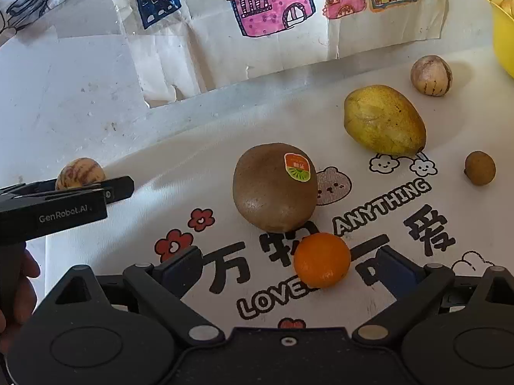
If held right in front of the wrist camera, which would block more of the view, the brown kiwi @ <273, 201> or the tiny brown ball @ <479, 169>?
the brown kiwi
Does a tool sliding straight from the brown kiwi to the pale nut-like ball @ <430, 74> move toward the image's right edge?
yes
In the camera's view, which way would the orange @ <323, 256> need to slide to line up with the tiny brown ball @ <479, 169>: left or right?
right
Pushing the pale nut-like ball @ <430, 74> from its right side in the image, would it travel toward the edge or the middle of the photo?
the middle
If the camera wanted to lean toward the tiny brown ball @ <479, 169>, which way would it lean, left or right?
right
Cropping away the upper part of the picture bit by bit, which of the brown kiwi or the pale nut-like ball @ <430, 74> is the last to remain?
the brown kiwi
